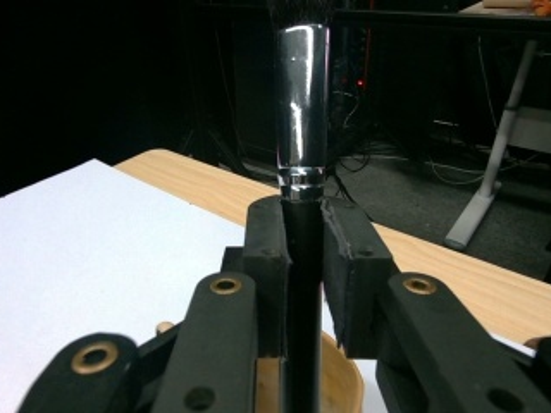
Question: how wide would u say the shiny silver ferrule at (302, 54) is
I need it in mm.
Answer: 11 millimetres.

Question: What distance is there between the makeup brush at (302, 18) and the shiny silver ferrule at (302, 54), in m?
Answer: 0.008 metres.

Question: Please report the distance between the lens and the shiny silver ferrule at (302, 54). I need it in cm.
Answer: 8.2 centimetres.

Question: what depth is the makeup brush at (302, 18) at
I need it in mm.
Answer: 82 millimetres.

